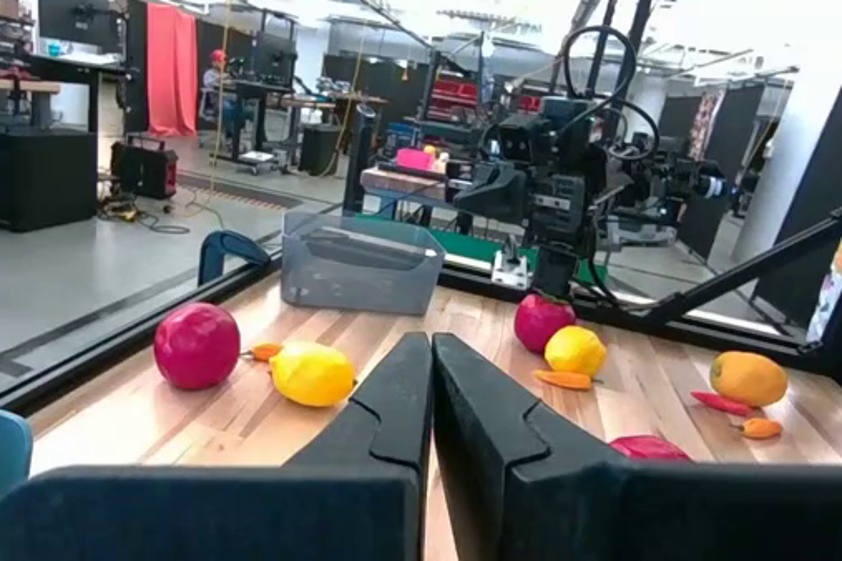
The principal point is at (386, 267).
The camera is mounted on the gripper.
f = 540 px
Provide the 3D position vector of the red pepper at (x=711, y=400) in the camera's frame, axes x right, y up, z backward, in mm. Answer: (332, -136, -543)
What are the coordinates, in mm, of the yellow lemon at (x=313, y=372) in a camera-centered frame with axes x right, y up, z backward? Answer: (-56, -82, -418)
